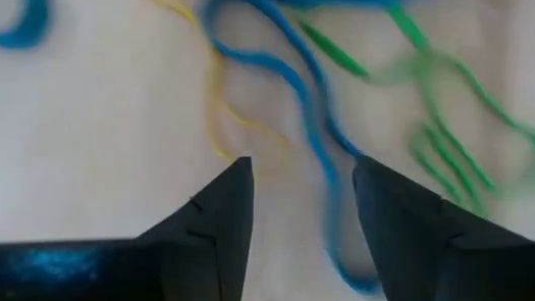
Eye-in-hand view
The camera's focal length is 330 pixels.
For a straight-on approach to the blue strip at (23, 35), what lateral and vertical repositioning does the gripper need first?
[A] left 137 mm, down 38 mm
[B] right 137 mm, up 38 mm
[C] left 137 mm, up 38 mm
[D] right 137 mm, down 38 mm
=> [C]
What is the forward (approach-axis) distance from the jaw tips to the blue strip at (23, 35)?
[A] 159 mm
[B] 73 mm
[C] 345 mm
[D] 34 mm
=> [B]
